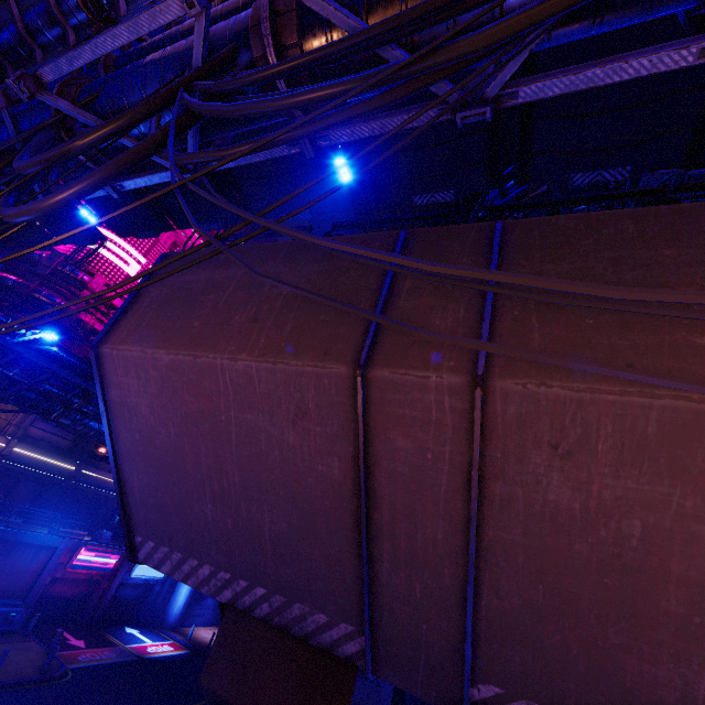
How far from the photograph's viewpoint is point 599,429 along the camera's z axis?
3480 millimetres

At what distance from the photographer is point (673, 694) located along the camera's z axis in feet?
12.0

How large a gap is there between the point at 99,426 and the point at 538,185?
24.2m

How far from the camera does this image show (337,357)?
4.76 meters

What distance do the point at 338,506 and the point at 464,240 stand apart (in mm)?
4295

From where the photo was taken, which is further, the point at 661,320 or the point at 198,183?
the point at 198,183

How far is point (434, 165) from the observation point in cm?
1034

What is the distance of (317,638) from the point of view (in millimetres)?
5809

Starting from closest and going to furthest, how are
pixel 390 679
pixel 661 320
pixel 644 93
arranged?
pixel 661 320, pixel 390 679, pixel 644 93

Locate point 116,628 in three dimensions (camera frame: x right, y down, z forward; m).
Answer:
(-17.09, 19.96, 25.50)

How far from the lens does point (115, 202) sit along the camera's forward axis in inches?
623

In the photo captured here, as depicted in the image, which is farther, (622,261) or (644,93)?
(644,93)

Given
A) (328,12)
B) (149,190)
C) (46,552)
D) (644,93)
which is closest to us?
(328,12)

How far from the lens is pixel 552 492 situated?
3787 millimetres

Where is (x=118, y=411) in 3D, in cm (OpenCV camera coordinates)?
(-467, 118, 704)

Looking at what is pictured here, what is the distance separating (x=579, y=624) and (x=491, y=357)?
312cm

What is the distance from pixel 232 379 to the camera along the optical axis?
18.1 feet

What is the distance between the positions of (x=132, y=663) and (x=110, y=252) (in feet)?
94.1

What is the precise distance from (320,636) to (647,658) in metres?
4.42

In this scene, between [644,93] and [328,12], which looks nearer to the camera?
[328,12]

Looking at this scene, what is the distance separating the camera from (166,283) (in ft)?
24.5

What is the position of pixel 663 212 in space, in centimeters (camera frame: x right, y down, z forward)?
(383, -173, 434)

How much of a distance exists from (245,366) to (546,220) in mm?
4806
